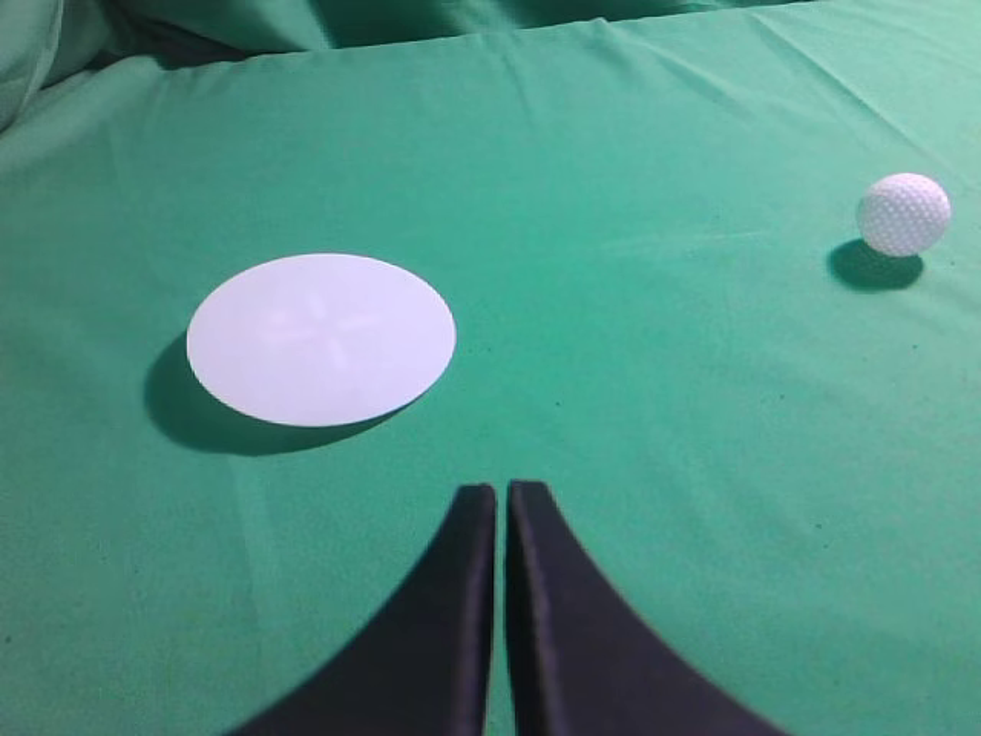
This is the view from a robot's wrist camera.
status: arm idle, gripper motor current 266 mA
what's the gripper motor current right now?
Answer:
the gripper motor current is 266 mA.
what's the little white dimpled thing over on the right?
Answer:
looks like a golf ball
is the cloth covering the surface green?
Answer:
yes, it's green
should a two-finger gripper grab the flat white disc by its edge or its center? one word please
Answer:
edge
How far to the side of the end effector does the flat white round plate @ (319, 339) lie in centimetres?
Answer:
8.1 centimetres to the left, approximately.
